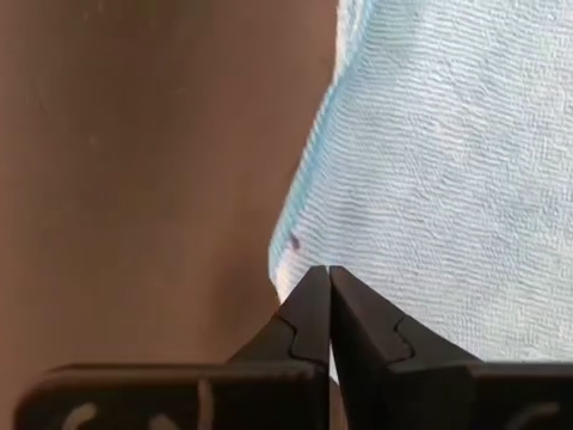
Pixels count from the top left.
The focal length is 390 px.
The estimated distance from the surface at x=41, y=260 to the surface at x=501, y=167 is 17.2 cm.
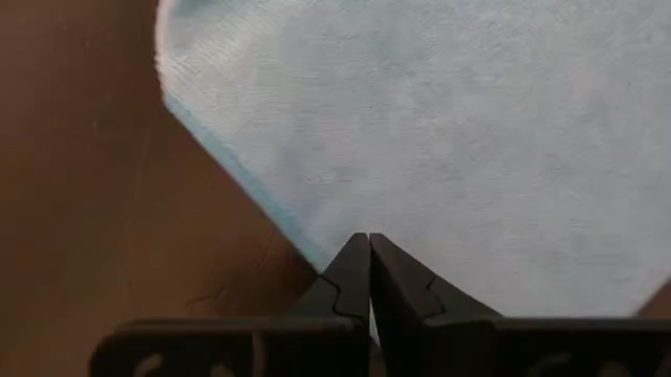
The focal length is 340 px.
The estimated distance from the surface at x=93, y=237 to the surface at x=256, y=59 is 8.8 cm.
